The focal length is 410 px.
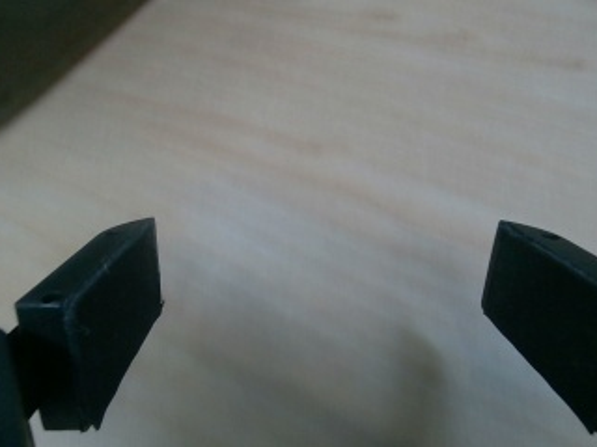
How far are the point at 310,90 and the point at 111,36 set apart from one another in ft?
0.325

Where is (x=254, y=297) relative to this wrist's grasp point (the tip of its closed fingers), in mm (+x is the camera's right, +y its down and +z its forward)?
(-17, 16, 8)

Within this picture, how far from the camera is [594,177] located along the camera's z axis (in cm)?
14.9

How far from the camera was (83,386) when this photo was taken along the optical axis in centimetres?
6.1

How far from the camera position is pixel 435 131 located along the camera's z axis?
0.520 ft

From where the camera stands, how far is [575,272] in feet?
0.225

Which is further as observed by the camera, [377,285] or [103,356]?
[377,285]

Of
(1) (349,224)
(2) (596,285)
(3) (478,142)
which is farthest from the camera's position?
(3) (478,142)

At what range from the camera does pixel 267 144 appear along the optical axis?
0.500 feet

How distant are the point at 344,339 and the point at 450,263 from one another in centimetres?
4.3

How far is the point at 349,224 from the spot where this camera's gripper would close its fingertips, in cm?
2.7

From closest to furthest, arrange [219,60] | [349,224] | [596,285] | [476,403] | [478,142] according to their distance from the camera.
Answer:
[596,285], [476,403], [349,224], [478,142], [219,60]

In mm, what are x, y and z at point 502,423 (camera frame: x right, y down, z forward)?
(52, 52, 106)

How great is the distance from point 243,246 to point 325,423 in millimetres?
56

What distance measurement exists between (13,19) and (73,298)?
5.87 inches

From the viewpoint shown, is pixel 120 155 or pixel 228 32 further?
pixel 228 32

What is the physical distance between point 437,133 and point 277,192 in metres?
0.068

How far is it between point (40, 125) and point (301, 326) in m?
0.128

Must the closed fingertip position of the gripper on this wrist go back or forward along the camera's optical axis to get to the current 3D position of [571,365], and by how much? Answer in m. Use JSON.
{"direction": "back", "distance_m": 0.043}

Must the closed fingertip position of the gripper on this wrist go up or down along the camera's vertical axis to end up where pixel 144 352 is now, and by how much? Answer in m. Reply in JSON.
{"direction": "down", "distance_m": 0.030}

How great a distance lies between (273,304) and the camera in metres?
0.120

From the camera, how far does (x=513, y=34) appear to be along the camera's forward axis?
0.193 meters

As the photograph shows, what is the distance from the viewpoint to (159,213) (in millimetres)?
135

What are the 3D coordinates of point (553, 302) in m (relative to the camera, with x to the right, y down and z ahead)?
(0.045, 0.014, 0.073)

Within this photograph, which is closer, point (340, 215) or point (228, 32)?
point (340, 215)

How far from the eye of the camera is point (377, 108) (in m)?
0.164

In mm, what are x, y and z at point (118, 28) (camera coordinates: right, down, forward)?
(-85, -92, 187)
